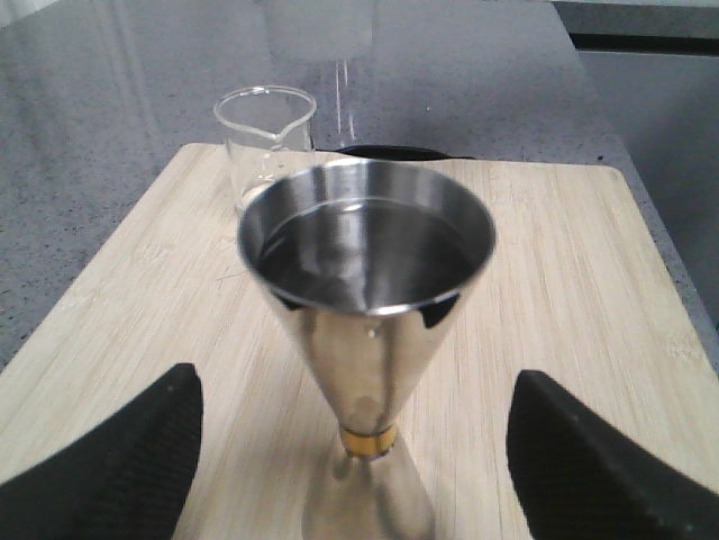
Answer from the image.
How far from the camera would you say the spot at [139, 465] is in mm? No need to be exact. Number only. 83
Depth ordering question: the spot at [686, 524] in front of the spot at [599, 60] relative to the camera? Return a boolean. true
Is the spot at [412, 357] nearer the camera than the spot at [267, 492], or is it the reverse? spot at [412, 357]
Tell me whether the spot at [665, 36] is closer to the camera than the spot at [489, 56]. Return a boolean. false
How far is the spot at [686, 524] to the spot at [412, 357] in mm? No need to be exact. Number only. 48
